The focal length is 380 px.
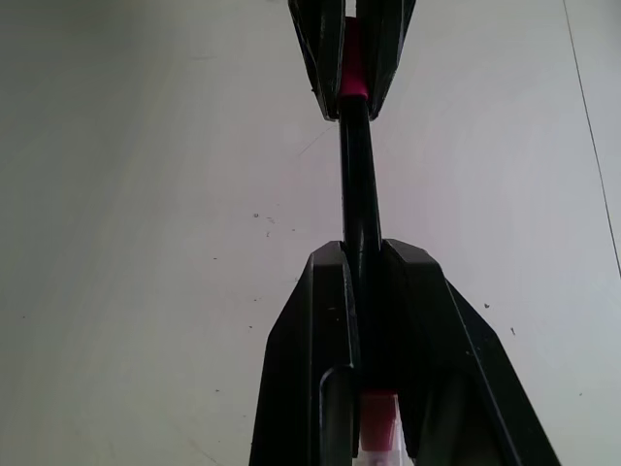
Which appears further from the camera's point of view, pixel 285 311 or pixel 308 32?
pixel 308 32

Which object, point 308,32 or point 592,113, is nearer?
point 308,32

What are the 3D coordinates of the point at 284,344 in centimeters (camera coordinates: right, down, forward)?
(-0.3, 1.8, 6.3)

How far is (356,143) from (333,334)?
0.06 m

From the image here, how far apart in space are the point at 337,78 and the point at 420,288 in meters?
0.07

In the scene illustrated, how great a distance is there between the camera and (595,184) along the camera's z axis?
264 millimetres

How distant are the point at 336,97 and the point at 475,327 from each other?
0.235 ft

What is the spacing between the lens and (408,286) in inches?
2.72

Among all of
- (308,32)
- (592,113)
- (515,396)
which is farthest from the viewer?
(592,113)

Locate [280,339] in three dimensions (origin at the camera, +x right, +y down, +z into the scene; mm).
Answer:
(-4, 18, 64)

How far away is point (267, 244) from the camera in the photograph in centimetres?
18.7

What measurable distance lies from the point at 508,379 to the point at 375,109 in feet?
0.25

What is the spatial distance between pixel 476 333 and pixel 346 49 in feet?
0.27

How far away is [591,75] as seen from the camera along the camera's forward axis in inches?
11.62

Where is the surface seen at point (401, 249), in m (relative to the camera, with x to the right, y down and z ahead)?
(0.021, 0.004, 0.084)

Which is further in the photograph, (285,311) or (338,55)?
(338,55)

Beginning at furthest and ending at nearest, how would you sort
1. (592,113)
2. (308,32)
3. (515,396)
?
(592,113) → (308,32) → (515,396)

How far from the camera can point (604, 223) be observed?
255mm

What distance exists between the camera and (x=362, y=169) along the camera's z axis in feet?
0.32

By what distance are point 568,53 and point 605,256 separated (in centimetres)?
16.3

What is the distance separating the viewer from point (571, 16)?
0.31 m

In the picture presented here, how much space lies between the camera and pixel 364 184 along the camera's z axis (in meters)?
0.10

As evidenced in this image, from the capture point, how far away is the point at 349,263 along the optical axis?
88mm
